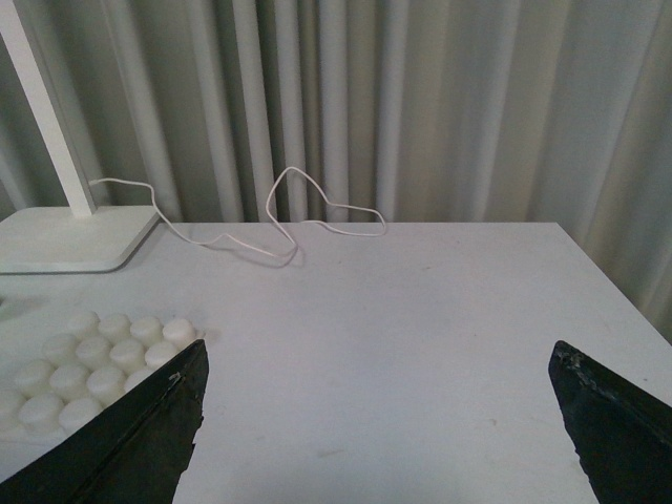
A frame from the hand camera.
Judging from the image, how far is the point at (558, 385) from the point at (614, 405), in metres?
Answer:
0.018 metres or so.
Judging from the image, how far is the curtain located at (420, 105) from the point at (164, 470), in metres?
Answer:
0.557 metres or so.
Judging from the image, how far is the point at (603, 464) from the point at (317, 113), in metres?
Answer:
0.545 metres or so.
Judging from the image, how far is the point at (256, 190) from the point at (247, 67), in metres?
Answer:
0.167 metres or so.
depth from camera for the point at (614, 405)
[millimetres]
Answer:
It's 79 millimetres away.
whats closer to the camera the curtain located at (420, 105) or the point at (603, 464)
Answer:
It's the point at (603, 464).
